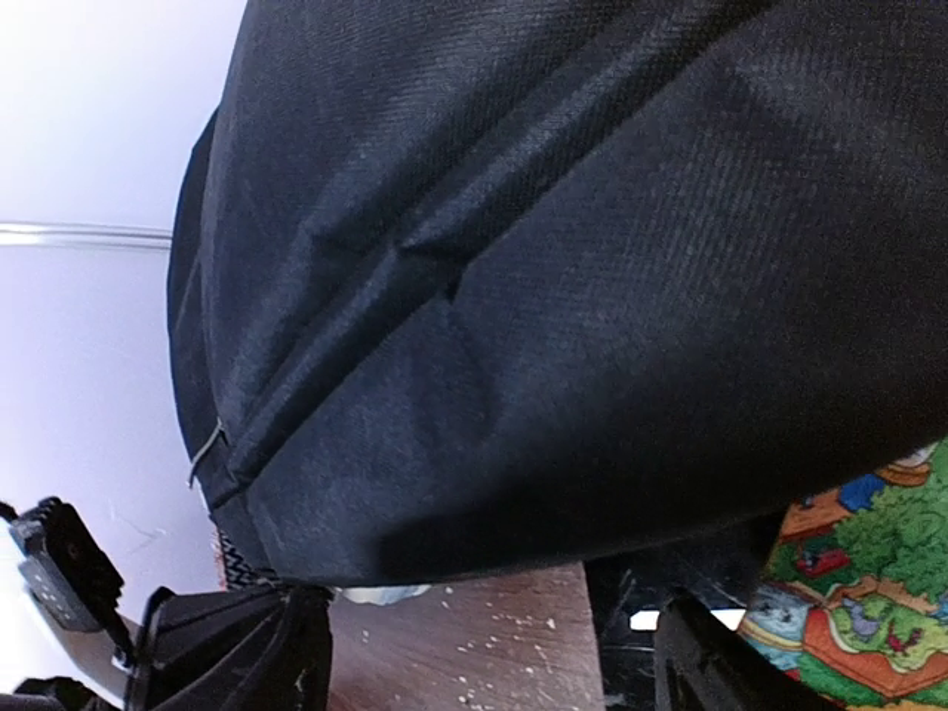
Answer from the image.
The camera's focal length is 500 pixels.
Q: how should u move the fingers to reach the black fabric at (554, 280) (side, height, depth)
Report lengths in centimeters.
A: right: 0.6cm, up: 7.4cm and back: 1.4cm
